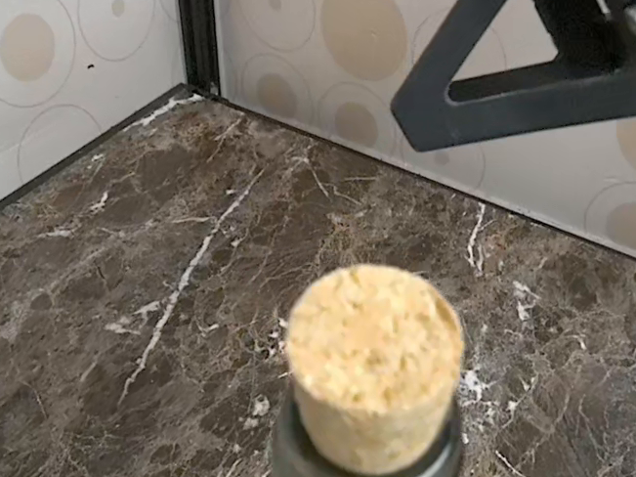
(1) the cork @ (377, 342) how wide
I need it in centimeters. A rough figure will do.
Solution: Approx. 2 centimeters.
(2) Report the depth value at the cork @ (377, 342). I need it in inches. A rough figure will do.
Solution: Approx. 3 inches.
